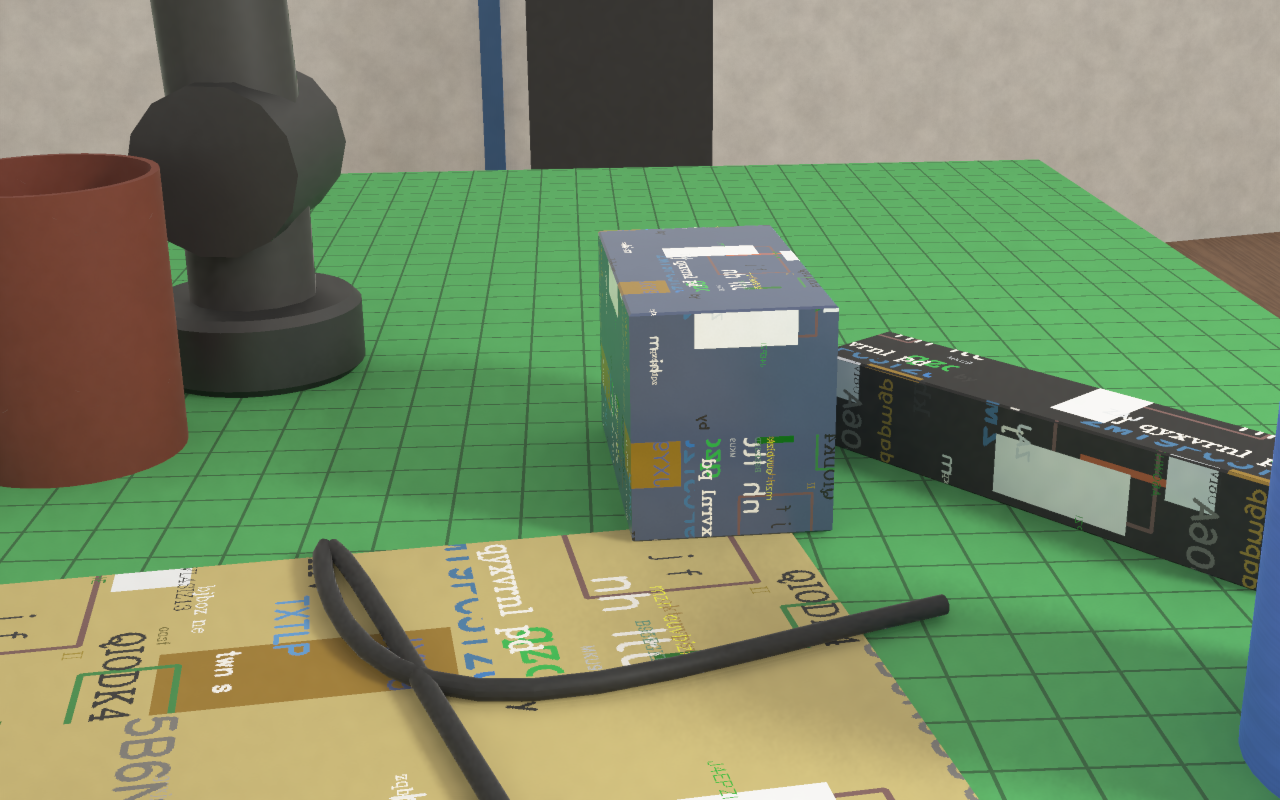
Prompt: distance from camera to the box seen at 717,382 in centimetres? Roughly is fine.
Response: 54 cm.

Prompt: Tell me how much more distant pixel 327,380 is than pixel 1057,773. (Unit: centimetres) Roughly is fine.
Response: 31 cm.

Prompt: Distance of pixel 862,423 from the lens in centimetres? Roughly is fine.
Response: 64 cm.

Prompt: Compare the depth of pixel 775,790 and pixel 18,393. Which is farther?
Response: Pixel 18,393.

Prompt: i need the depth for pixel 59,420
(Unit: centimetres) Roughly is fine.
Response: 61 cm.

Prompt: Pixel 78,386 — depth in centimetres? Roughly is fine.
Response: 61 cm.

